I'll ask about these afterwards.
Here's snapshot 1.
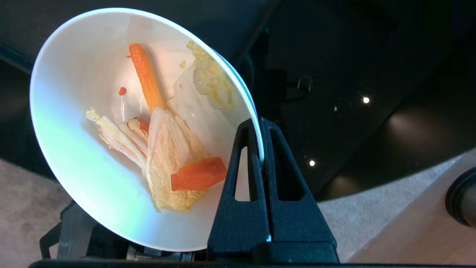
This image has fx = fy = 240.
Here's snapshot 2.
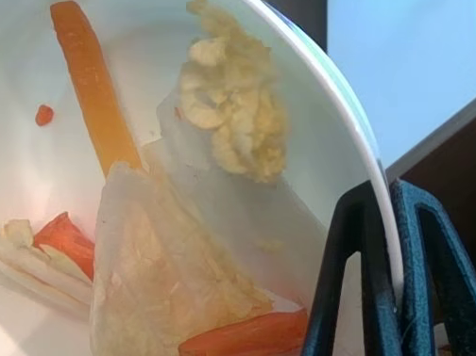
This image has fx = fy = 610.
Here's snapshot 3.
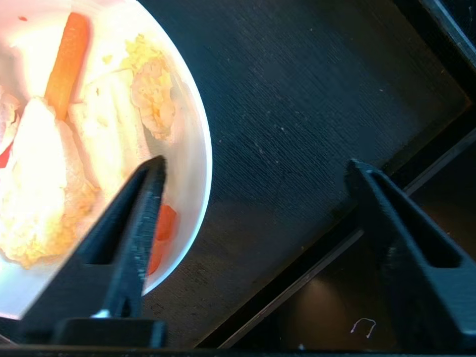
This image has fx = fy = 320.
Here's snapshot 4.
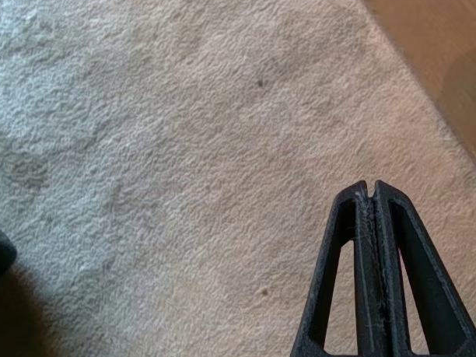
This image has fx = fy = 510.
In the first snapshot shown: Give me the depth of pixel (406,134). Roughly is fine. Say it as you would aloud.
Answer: two hundred thirty-nine millimetres
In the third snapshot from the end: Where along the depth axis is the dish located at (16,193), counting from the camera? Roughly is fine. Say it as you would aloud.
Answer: one hundred seventy-two millimetres
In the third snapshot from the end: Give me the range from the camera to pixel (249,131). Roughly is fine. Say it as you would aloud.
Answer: one hundred thirty-eight millimetres
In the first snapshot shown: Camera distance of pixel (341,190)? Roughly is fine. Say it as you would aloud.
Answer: two hundred sixty-seven millimetres
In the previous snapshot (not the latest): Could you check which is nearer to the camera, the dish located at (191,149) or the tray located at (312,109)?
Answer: the dish
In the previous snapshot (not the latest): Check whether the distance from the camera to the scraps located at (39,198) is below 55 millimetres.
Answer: no
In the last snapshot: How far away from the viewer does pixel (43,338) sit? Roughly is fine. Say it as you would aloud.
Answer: seven hundred two millimetres
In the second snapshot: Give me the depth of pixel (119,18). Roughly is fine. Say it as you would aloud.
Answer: one hundred thirty-nine millimetres
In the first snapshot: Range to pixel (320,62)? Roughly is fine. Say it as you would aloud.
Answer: two hundred twenty-three millimetres
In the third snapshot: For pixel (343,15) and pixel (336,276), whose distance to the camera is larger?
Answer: pixel (336,276)
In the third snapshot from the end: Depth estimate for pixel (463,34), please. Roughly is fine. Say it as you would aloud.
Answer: five hundred ninety-three millimetres
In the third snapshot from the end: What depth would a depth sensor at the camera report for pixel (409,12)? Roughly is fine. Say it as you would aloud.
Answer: seven hundred twenty-five millimetres
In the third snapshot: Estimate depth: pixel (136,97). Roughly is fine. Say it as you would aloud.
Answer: one hundred twenty-two millimetres
